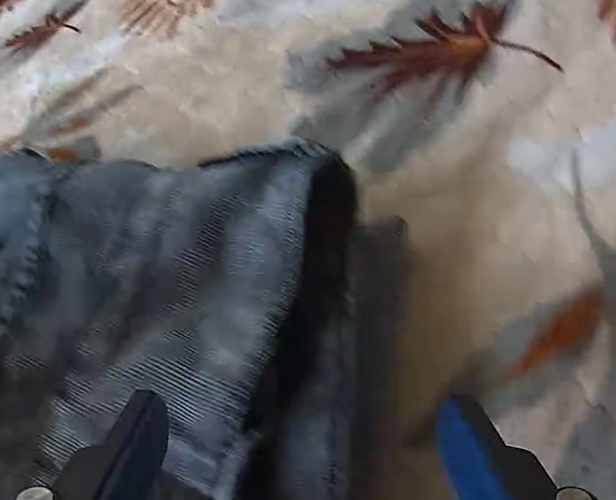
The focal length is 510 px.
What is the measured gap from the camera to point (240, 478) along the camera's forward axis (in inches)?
5.03

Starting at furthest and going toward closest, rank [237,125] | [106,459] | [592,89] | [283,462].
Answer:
1. [237,125]
2. [592,89]
3. [283,462]
4. [106,459]

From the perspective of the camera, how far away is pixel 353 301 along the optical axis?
157 millimetres

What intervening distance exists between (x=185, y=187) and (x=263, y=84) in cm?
13.0

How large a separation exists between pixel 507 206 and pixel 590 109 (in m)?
0.07

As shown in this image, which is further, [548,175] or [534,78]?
[534,78]

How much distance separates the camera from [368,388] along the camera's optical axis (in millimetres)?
170

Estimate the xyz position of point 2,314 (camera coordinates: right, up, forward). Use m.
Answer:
(-0.111, -0.023, 0.160)

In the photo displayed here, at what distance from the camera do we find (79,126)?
308mm

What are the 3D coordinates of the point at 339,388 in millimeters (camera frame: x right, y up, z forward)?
(9, -40, 142)

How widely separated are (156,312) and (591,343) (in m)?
0.14

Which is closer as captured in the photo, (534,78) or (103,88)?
(534,78)

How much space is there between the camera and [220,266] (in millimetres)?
150

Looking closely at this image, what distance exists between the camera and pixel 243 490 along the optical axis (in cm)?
12.7

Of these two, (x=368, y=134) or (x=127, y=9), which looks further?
(x=127, y=9)

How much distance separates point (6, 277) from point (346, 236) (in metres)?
0.13

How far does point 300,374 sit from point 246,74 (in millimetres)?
197

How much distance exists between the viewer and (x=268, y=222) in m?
0.15

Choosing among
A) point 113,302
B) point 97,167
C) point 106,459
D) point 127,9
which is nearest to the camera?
point 106,459

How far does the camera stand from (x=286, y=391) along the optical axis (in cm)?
14.5

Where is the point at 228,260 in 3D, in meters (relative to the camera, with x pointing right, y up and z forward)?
(-0.024, -0.003, 0.150)

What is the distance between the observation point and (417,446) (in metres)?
0.15

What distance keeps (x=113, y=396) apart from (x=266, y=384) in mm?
46
